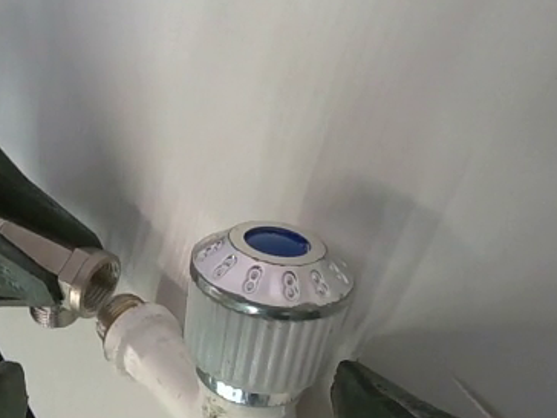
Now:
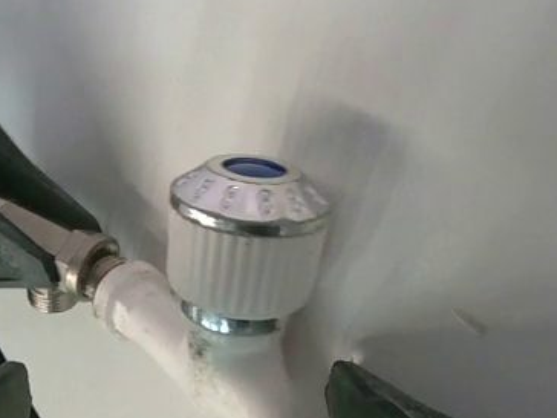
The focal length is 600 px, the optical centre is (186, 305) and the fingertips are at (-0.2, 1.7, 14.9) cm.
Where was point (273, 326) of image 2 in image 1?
[289, 399]
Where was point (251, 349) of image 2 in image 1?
out of view
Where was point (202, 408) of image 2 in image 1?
out of view
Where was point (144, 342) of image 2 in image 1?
[156, 391]
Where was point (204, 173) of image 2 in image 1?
[226, 247]
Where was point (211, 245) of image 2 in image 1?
[233, 325]
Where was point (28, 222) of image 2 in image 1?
[29, 242]
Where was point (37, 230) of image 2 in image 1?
[38, 250]
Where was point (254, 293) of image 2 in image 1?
[273, 371]
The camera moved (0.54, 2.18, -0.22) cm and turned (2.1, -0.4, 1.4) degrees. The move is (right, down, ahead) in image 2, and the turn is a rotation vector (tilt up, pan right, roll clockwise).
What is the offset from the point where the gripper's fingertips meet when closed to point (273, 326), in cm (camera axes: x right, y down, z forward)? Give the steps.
Match in image 1: (289, 399)
Lens distortion: small
Without the rotation = (289, 399) rotated by (-2.1, 0.4, -1.4) degrees = (297, 419)
Parallax in y = 419 − 326 = 93 px
Pixels from centre = 419 − 305 = 114 px
Depth = (focal length × move down − pixels from centre × move ahead) ÷ parallax = (600 × 2.18 − 114 × (-0.22)) ÷ 93 = (1308 − (-25.08)) ÷ 93 = 1333.08 ÷ 93 = 14.3 cm
Right of the camera = (x − centre x) × depth ÷ focal length = (273 − 186) × 14.3 ÷ 600 = 2.1 cm
Down from the camera = (y − centre y) × depth ÷ focal length = (326 − 305) × 14.3 ÷ 600 = 0.5 cm
From the fingertips = (right, down, depth) − fingertips = (2.1, 0.5, 14.3) − (-0.2, 1.7, 14.9) = (2.3, -1.2, -0.6) cm
Between the fingers? maybe
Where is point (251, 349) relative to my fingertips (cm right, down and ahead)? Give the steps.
Match in image 1: out of view, so can't triangulate
Depth by eye ≈ 14.8 cm
Right of the camera = (x − centre x) × depth ÷ focal length = (251 − 186) × 14.8 ÷ 600 = 1.6 cm
Down from the camera = (y − centre y) × depth ÷ focal length = (349 − 305) × 14.8 ÷ 600 = 1.1 cm
From the fingertips = (right, down, depth) − fingertips = (1.6, 1.1, 14.8) − (-0.2, 1.7, 14.9) = (1.8, -0.6, -0.1) cm
Between the fingers? yes
